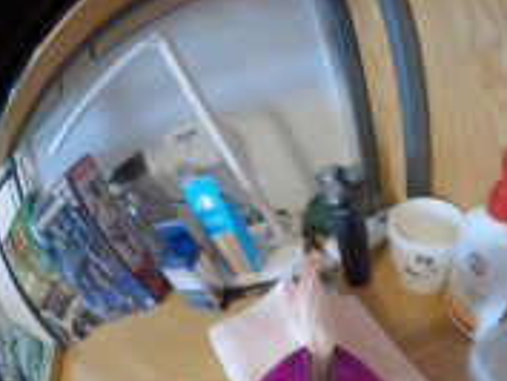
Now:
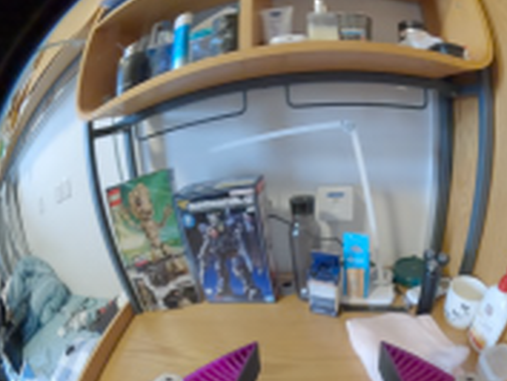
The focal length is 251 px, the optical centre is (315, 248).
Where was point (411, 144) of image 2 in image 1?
[286, 35]
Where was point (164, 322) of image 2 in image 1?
[81, 355]
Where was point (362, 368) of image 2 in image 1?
out of view
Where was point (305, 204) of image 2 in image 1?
[126, 166]
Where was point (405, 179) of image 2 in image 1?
[291, 81]
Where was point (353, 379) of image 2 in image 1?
out of view
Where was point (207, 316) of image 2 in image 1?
[104, 340]
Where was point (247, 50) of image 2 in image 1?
out of view
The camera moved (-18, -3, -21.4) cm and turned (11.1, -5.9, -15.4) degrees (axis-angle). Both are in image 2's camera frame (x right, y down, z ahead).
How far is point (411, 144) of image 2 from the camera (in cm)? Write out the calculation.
In image 1: (286, 35)
Lens distortion: too large to triangulate
Depth ~ 60.4 cm
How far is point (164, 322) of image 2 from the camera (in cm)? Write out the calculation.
In image 1: (81, 355)
Lens distortion: too large to triangulate
Depth ~ 55.6 cm
